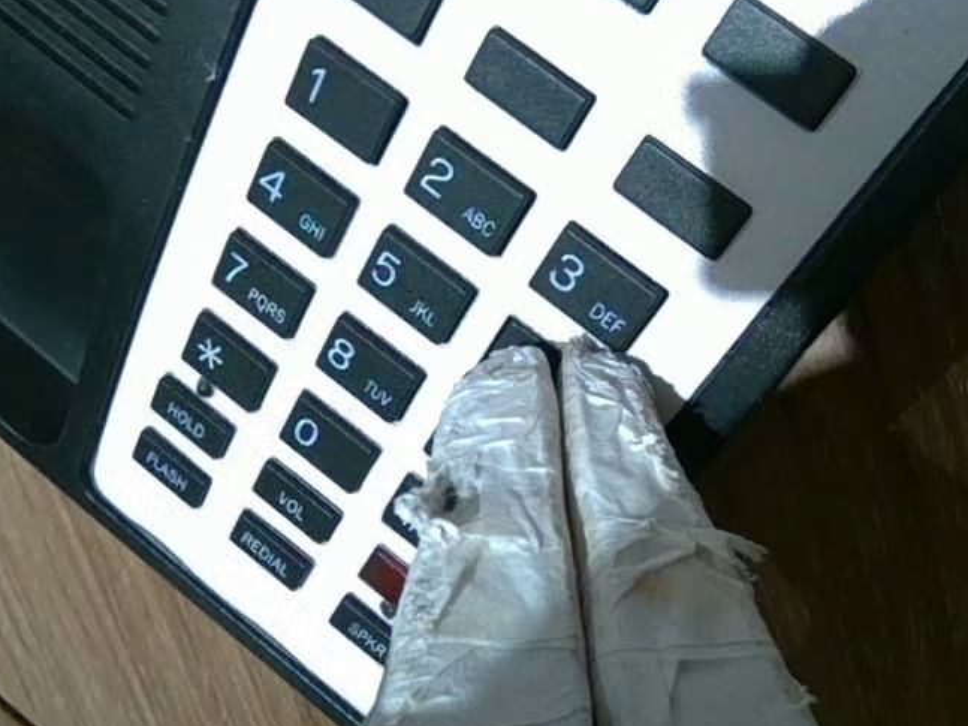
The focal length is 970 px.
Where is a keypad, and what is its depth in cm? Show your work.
Pixel: (407, 270)
Endpoints: (371, 252), (461, 320)
Apparent span = √((461 − 371)² + (320 − 252)²) = 113 px
True span ≈ 1.5 cm
Distance from the camera = focal length × true span ÷ apparent span = 970 × 1.5 ÷ 113 = 12.9 cm
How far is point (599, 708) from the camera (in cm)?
8.1
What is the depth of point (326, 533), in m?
0.149
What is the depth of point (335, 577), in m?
0.153
